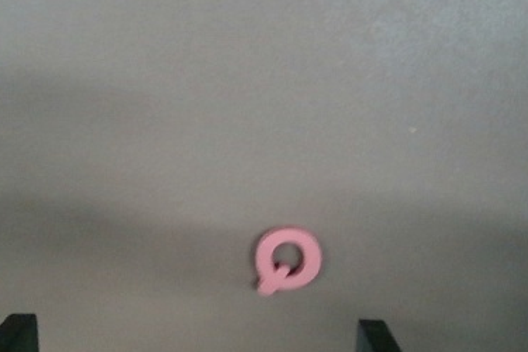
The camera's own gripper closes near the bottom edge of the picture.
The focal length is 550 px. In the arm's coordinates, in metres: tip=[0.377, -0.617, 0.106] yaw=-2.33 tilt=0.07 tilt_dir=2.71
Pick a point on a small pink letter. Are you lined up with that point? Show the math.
Small pink letter: pixel (276, 278)
Going straight down, the gripper lands at: (207, 229)
Gap right in the picture: about 0.033 m
Gap up in the picture: about -0.024 m
Picture right, in the arm's axes = (cos(yaw), sin(yaw)) = (cos(-2.33), sin(-2.33)) = (-0.688, -0.725)
Picture up, in the arm's axes = (-sin(yaw), cos(yaw)) = (0.725, -0.688)
Move = gap right * picture right + gap up * picture up = 0.033 * (-0.688, -0.725) + (-0.024) * (0.725, -0.688) = (-0.040, -0.007) m
Target = tip + move = (0.377, -0.617) + (-0.040, -0.007) = (0.337, -0.624) m
Length of the move = sqrt((-0.040)^2 + (-0.007)^2) = 0.041 m
Lined up (within 0.02 m)? 0.041 >= 0.02, so no
